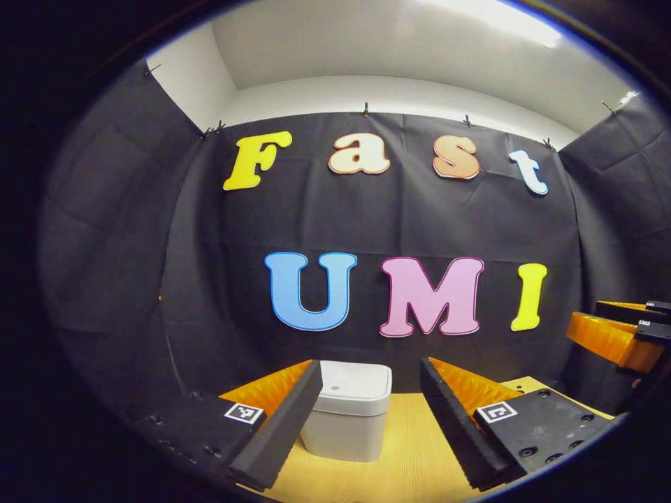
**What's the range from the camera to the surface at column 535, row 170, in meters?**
0.630 m or so.

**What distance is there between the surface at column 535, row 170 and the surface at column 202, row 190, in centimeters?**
Looks like 151.6 cm.

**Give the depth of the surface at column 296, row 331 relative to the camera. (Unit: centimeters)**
77.3 cm from the camera.

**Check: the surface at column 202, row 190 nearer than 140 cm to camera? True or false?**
True

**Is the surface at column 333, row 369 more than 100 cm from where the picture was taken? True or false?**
False

